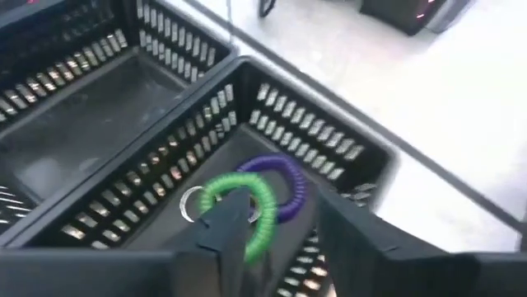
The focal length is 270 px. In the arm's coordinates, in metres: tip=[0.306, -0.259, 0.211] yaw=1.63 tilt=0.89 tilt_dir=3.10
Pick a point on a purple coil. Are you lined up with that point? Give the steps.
Purple coil: at (287, 178)
Going straight down, the gripper lands at: (263, 233)
Offset right in the picture ~ 0.017 m
Offset up in the picture ~ 0.038 m
Picture right, in the arm's axes = (cos(yaw), sin(yaw)) = (cos(1.63), sin(1.63)) = (-0.059, 0.998)
Picture up, in the arm's axes = (-sin(yaw), cos(yaw)) = (-0.998, -0.059)
Move = offset right * picture right + offset up * picture up = 0.017 * (-0.059, 0.998) + 0.038 * (-0.998, -0.059) = (-0.039, 0.015) m
New position = tip + move = (0.306, -0.259) + (-0.039, 0.015) = (0.267, -0.244) m
Length of the move = sqrt((-0.039)**2 + 0.015**2) = 0.042 m
Lined up (within 0.02 m)? 0.042 >= 0.02, so no
